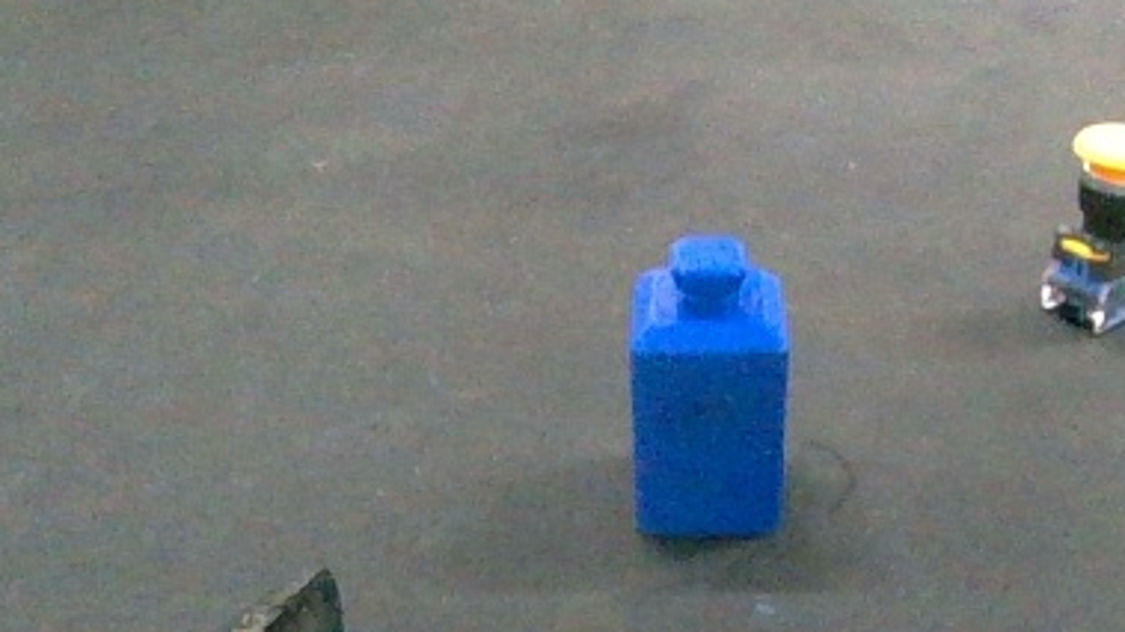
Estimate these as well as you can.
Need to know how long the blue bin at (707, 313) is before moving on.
3.7 in
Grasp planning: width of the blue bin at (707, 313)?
1.7 in
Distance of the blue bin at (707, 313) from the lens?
13.9 in
